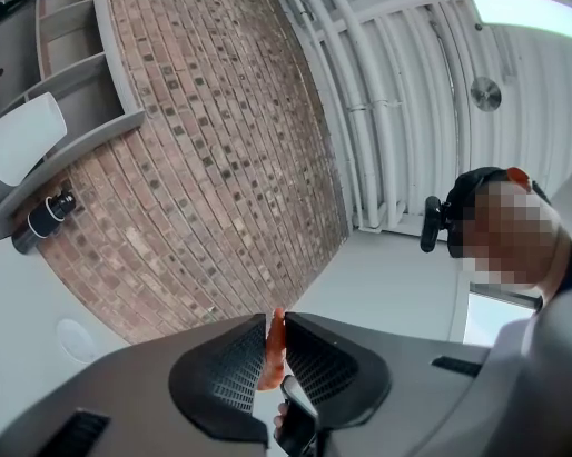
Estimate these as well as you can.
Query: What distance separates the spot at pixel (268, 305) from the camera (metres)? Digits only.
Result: 1.005
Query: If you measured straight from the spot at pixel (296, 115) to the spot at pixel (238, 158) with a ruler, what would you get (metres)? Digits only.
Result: 0.528
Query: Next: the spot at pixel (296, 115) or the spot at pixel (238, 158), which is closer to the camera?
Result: spot at pixel (238, 158)
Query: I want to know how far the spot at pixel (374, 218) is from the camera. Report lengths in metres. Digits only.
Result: 1.337
